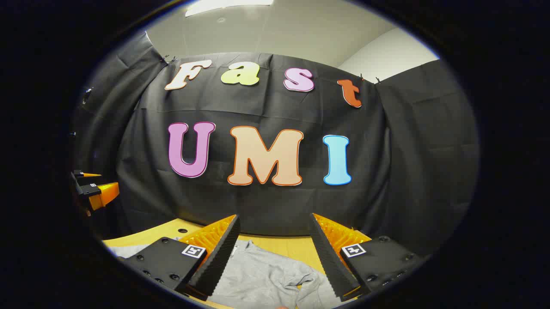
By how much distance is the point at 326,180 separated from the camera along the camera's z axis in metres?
0.688

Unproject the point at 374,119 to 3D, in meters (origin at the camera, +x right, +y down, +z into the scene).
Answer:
(0.784, -0.346, 0.846)

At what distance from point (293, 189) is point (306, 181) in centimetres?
8.3

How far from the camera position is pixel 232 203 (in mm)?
644

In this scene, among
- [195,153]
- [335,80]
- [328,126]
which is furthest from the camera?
[335,80]

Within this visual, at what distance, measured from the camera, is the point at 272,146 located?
0.684 meters

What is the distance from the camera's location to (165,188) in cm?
59.2

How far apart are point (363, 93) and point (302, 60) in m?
0.629

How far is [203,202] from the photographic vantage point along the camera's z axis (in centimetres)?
63.0

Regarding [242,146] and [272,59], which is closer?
[242,146]

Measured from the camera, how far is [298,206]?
2.153 feet

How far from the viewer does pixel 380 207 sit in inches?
26.23

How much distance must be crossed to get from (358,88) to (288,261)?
1.465 meters

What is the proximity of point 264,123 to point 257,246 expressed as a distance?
2.290 ft

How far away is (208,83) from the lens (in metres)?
0.660

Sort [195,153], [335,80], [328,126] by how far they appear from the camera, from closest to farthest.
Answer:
[195,153] < [328,126] < [335,80]

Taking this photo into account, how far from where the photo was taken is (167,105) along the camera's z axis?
0.580 m

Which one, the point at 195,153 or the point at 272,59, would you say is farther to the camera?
the point at 272,59

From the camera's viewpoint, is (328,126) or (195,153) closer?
(195,153)

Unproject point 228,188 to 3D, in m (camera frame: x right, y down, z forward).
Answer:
(-0.236, 0.172, 0.646)

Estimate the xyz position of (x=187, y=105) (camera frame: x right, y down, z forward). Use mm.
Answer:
(-509, -344, 627)

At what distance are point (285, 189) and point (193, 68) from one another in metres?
1.074

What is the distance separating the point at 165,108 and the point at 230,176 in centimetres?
62.8
